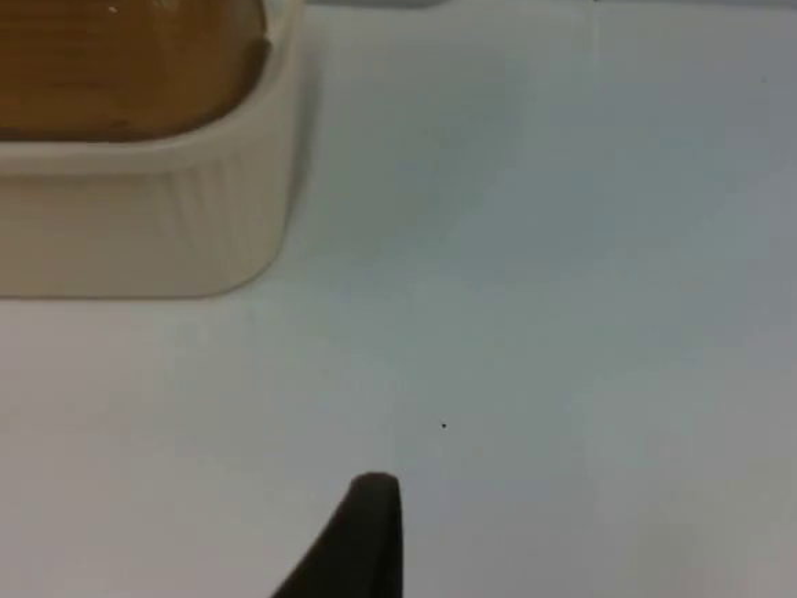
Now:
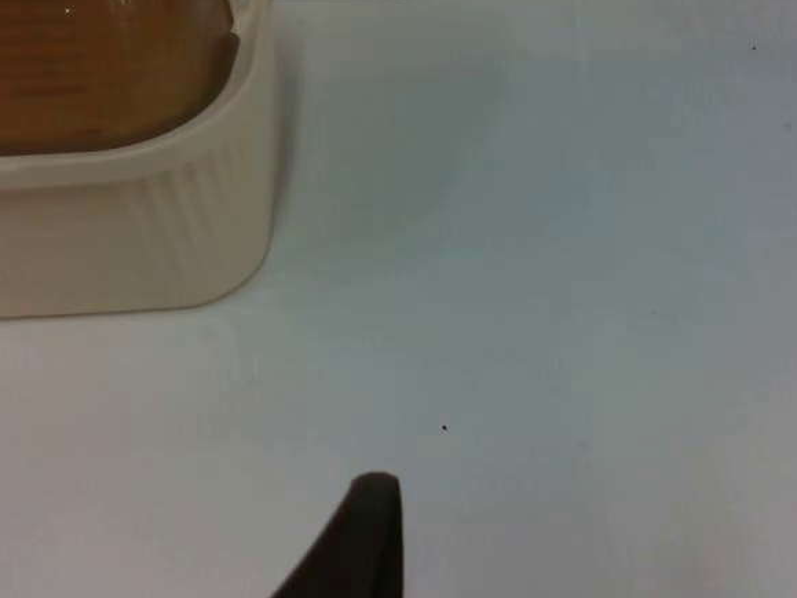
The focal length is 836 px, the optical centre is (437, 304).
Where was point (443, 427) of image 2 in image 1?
[441, 425]
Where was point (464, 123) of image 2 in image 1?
[477, 139]
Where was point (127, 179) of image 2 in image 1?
[155, 172]
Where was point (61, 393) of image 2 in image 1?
[72, 371]
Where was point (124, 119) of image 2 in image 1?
[158, 114]
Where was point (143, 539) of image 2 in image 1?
[144, 517]
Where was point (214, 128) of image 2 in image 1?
[242, 129]
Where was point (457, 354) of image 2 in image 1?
[456, 362]
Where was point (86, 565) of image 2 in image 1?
[87, 538]
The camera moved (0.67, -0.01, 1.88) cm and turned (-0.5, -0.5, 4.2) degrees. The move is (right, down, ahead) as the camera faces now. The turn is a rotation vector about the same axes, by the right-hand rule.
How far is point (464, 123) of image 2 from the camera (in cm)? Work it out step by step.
Match in image 1: (477, 139)
Lens distortion: small
Without the rotation = (477, 139) rotated by (0.5, 0.5, -4.2) degrees = (472, 129)
Disparity in x = 472 - 464 = 8 px, too small to triangulate
Depth: about 61.0 cm
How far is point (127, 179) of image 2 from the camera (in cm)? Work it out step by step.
Match in image 1: (155, 172)
Lens distortion: small
Without the rotation = (155, 172) rotated by (0.5, 0.5, -4.2) degrees = (154, 186)
Disparity in x = 154 - 127 = 27 px
Pixels from centre = 154 - 437 = -283 px
Depth = (focal length * move right - pixels from centre * move ahead) / disparity = (836 * 0.67 - (-283) * 1.88) / 27 = (560.12 - (-532.04)) / 27 = 1092.16 / 27 = 40.5 cm
